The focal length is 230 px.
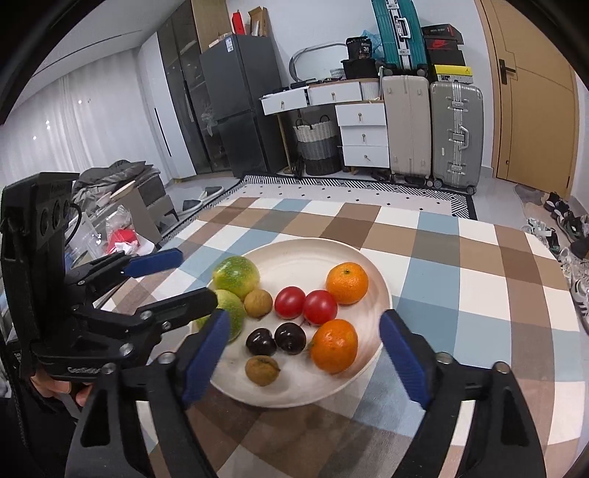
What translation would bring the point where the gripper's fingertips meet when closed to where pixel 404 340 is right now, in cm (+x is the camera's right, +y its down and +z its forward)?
(3.8, -0.2, -5.1)

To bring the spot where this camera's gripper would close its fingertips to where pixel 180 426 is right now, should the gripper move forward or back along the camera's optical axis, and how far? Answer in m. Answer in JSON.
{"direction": "back", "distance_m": 0.090}

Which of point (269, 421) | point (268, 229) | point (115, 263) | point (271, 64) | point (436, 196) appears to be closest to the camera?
point (115, 263)

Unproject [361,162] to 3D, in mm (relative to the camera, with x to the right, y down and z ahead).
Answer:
(501, -814, 1842)

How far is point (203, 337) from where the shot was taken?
0.269 feet

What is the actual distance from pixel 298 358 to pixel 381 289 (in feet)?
0.355

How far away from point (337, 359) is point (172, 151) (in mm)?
4126

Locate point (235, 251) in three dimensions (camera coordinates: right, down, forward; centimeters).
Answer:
(-11.7, -0.4, 36.7)

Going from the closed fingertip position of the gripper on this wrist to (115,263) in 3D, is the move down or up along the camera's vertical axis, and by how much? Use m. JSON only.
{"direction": "up", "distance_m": 0.031}

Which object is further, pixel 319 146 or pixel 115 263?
pixel 319 146

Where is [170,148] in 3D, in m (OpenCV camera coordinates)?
(-2.304, -1.808, 3.040)

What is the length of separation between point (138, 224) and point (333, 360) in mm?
1557

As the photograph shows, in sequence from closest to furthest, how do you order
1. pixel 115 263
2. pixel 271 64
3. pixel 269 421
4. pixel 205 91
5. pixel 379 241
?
1. pixel 115 263
2. pixel 269 421
3. pixel 379 241
4. pixel 271 64
5. pixel 205 91

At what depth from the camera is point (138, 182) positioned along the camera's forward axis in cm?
138.4

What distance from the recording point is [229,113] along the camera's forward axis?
188.9 cm

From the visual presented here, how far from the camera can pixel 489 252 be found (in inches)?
9.78

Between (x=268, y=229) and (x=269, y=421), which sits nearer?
(x=269, y=421)

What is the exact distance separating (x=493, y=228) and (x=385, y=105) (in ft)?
5.494

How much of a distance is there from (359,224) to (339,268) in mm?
154

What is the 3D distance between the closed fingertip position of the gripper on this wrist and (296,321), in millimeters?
112

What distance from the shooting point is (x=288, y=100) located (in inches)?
61.32

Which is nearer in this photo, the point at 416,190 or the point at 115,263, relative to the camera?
the point at 115,263

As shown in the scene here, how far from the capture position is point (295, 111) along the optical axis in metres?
2.171

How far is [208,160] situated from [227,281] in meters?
3.142

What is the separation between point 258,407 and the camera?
16.8 centimetres

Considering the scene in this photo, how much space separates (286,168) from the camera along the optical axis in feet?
7.463

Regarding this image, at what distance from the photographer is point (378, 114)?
4.945 feet
